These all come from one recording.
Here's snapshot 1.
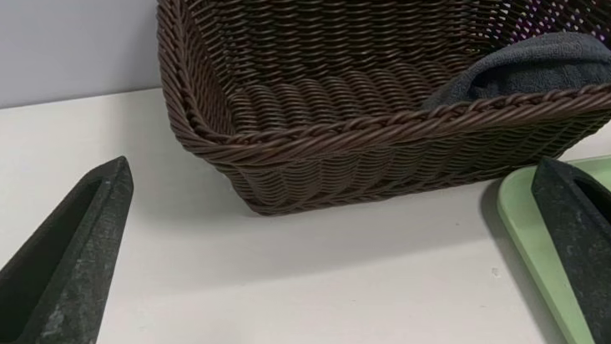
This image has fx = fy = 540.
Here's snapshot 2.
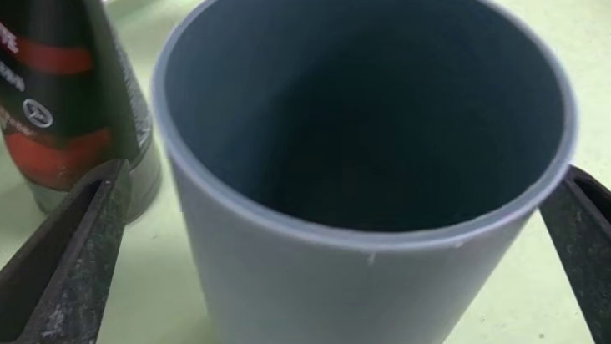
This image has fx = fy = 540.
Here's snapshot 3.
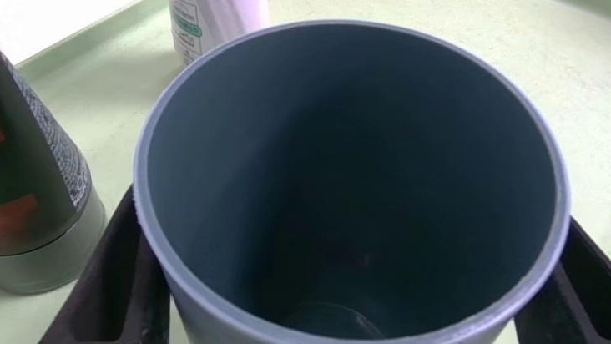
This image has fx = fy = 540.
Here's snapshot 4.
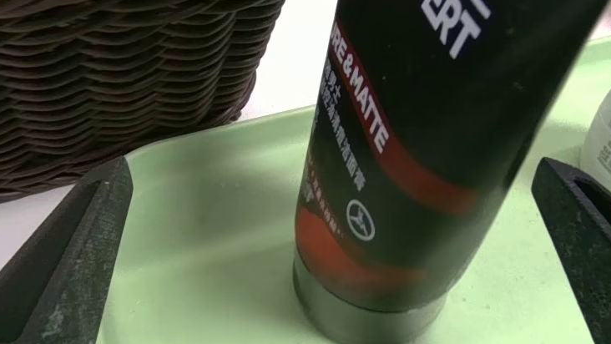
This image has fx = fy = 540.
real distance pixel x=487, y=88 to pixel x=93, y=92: 118 millimetres
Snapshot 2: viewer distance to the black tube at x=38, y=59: 130 millimetres
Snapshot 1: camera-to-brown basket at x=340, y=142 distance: 273 millimetres
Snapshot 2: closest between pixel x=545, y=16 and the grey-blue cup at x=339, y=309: The grey-blue cup at x=339, y=309
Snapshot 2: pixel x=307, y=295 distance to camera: 88 millimetres
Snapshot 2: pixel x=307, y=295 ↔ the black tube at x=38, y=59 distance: 91 millimetres
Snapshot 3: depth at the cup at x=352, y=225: 145 millimetres
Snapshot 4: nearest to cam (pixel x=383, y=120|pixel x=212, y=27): Pixel x=383, y=120
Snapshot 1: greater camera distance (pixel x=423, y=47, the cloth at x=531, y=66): Pixel x=423, y=47
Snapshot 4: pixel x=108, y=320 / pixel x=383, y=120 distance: 107 millimetres
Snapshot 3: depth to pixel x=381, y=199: 135 millimetres
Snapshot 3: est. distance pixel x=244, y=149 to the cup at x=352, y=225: 41 millimetres
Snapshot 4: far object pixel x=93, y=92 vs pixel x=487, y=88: Pixel x=93, y=92
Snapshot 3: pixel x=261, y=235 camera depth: 142 millimetres
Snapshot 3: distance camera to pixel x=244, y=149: 120 millimetres
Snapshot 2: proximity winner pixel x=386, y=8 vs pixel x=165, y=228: Pixel x=386, y=8
